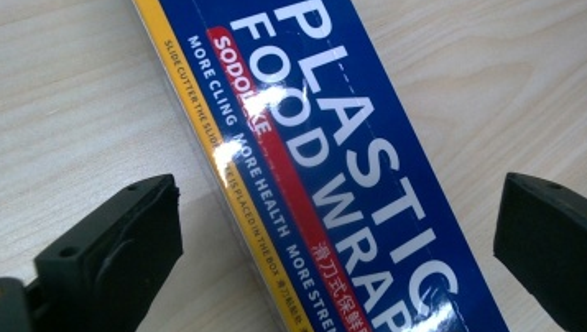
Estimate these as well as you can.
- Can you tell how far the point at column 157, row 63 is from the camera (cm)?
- about 13.1 cm
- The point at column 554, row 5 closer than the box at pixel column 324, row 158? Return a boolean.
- false
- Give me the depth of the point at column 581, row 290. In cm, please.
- about 6.6 cm
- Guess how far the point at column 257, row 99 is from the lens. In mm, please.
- about 84 mm
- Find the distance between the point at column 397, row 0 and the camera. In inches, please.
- about 6.2 in
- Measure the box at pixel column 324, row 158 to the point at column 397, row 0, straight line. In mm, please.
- about 109 mm
